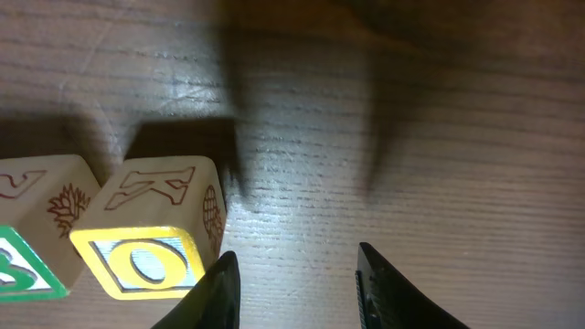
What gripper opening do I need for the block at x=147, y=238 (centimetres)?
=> It's about 4.0 cm across.
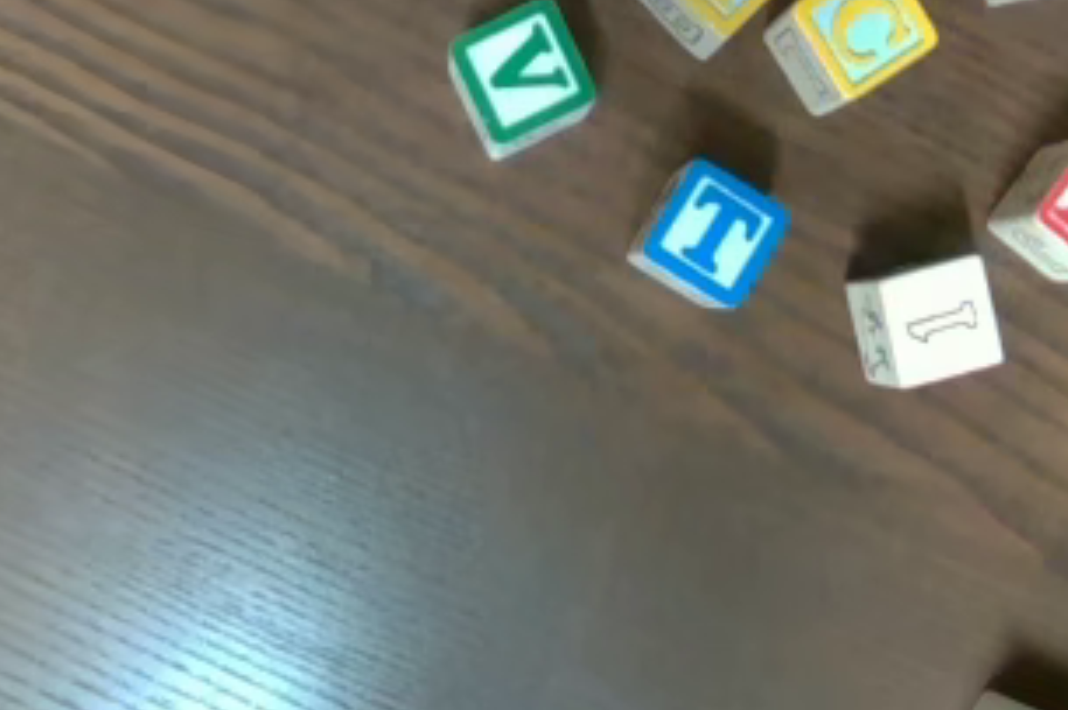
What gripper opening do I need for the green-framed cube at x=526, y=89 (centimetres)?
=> It's about 3.4 cm across.
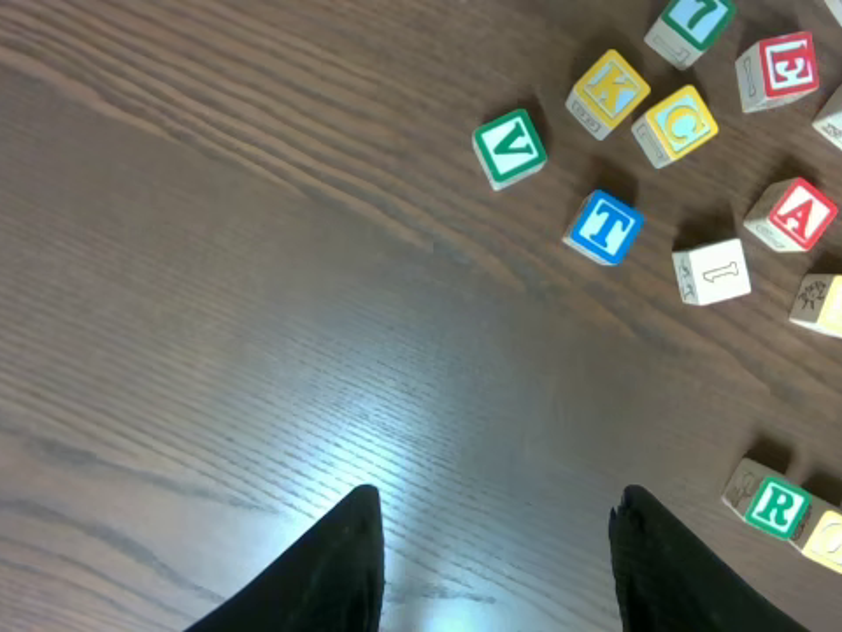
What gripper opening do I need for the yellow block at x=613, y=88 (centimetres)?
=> It's about 3.0 cm across.
